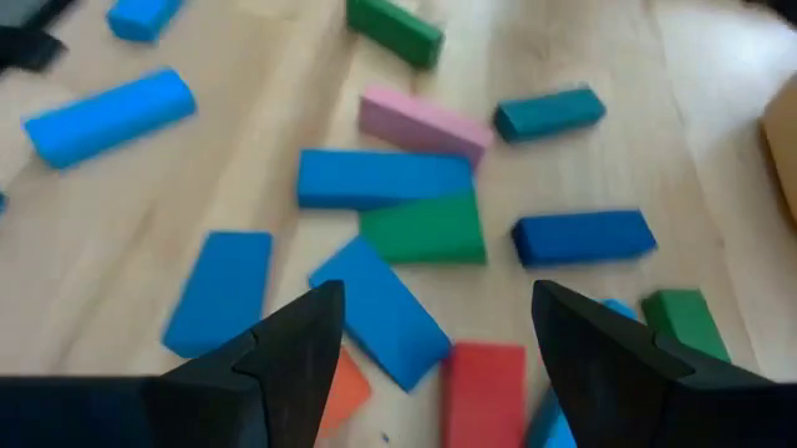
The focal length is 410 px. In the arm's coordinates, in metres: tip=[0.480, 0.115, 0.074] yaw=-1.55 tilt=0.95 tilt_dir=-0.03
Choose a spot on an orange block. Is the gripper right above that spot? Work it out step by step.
Orange block: at (350, 392)
Going straight down, the gripper lands at: (413, 363)
Offset right in the picture ≈ -0.024 m
Offset up in the picture ≈ -0.012 m
Picture right, in the arm's axes = (cos(yaw), sin(yaw)) = (cos(-1.55), sin(-1.55)) = (0.021, -1.000)
Picture up, in the arm's axes = (-sin(yaw), cos(yaw)) = (1.000, 0.021)
Move = offset right · picture right + offset up · picture up = -0.024 · (0.021, -1.000) + (-0.012) · (1.000, 0.021) = (-0.013, 0.024) m
Target = tip + move = (0.480, 0.115) + (-0.013, 0.024) = (0.467, 0.139) m
Length of the move = √((-0.013)² + 0.024²) = 0.027 m
Lined up (within 0.02 m)? 0.027 ≥ 0.02, so no
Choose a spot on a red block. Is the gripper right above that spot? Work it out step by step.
Red block: at (486, 366)
Going straight down, the gripper lands at: (413, 363)
Offset right in the picture ≈ 0.026 m
Offset up in the picture ≈ -0.005 m
Picture right, in the arm's axes = (cos(yaw), sin(yaw)) = (cos(-1.55), sin(-1.55)) = (0.021, -1.000)
Picture up, in the arm's axes = (-sin(yaw), cos(yaw)) = (1.000, 0.021)
Move = offset right · picture right + offset up · picture up = 0.026 · (0.021, -1.000) + (-0.005) · (1.000, 0.021) = (-0.004, -0.026) m
Target = tip + move = (0.480, 0.115) + (-0.004, -0.026) = (0.476, 0.089) m
Length of the move = √((-0.004)² + (-0.026)²) = 0.026 m
Lined up (within 0.02 m)? 0.026 ≥ 0.02, so no
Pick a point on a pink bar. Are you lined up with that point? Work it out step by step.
Pink bar: at (405, 120)
Going straight down, the gripper lands at: (413, 363)
Offset right in the picture ≈ -0.005 m
Offset up in the picture ≈ 0.121 m
Picture right, in the arm's axes = (cos(yaw), sin(yaw)) = (cos(-1.55), sin(-1.55)) = (0.021, -1.000)
Picture up, in the arm's axes = (-sin(yaw), cos(yaw)) = (1.000, 0.021)
Move = offset right · picture right + offset up · picture up = -0.005 · (0.021, -1.000) + 0.121 · (1.000, 0.021) = (0.121, 0.008) m
Target = tip + move = (0.480, 0.115) + (0.121, 0.008) = (0.601, 0.123) m
Length of the move = √(0.121² + 0.008²) = 0.121 m
Lined up (within 0.02 m)? 0.121 ≥ 0.02, so no
